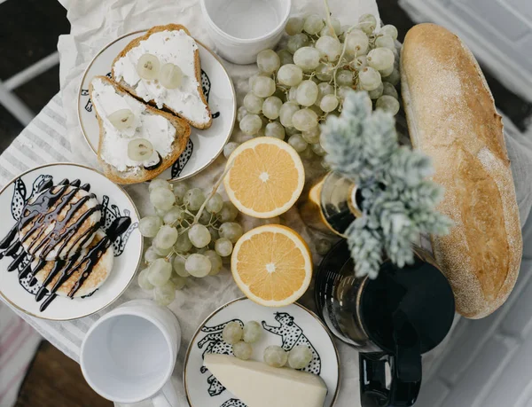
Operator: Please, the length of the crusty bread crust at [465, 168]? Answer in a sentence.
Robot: In real life, the crusty bread crust at [465, 168] is about 0.281m long.
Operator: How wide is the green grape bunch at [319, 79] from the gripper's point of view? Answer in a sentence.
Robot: Measured across, the green grape bunch at [319, 79] comes to 0.147m.
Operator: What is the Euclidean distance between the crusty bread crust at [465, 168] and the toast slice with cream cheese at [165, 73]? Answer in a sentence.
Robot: A string stretched from the crusty bread crust at [465, 168] to the toast slice with cream cheese at [165, 73] would measure 0.302m.
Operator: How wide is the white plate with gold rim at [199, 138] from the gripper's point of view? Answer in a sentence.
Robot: The breadth of the white plate with gold rim at [199, 138] is about 0.161m.
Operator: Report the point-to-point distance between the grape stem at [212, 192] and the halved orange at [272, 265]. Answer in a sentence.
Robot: The distance separating the grape stem at [212, 192] and the halved orange at [272, 265] is roughly 0.090m.
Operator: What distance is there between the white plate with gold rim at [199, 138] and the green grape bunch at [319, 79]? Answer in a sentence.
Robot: Between the white plate with gold rim at [199, 138] and the green grape bunch at [319, 79], the distance is 0.137m.
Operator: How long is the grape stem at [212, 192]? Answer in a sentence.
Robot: The span of the grape stem at [212, 192] along its longest direction is 0.068m.
